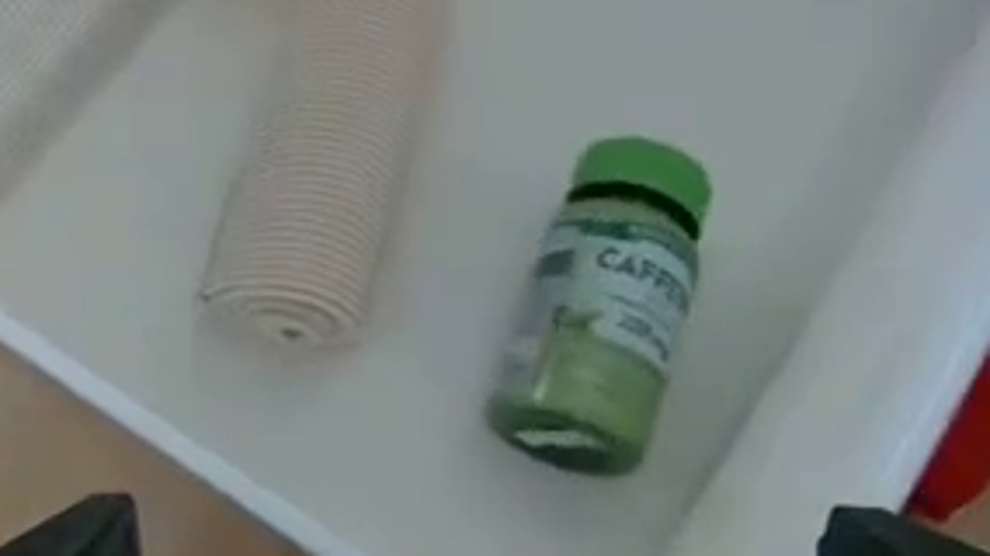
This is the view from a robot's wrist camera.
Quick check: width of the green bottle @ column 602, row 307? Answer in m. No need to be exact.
0.05m

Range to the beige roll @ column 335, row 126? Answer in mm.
381mm

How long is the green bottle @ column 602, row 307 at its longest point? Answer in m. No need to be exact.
0.11m

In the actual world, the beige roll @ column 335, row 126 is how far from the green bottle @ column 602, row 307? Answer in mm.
112mm

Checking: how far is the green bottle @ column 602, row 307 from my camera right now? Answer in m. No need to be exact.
0.34m

